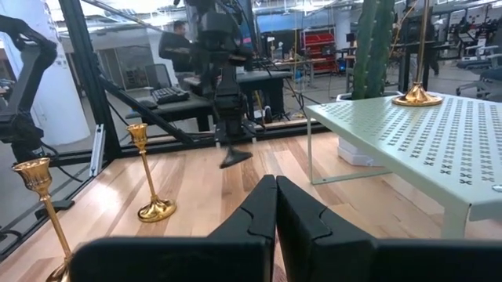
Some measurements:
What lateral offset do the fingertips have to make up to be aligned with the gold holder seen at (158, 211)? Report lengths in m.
Close to 0.172 meters left.
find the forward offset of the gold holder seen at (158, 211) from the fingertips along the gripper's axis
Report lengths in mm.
Still 275 millimeters.
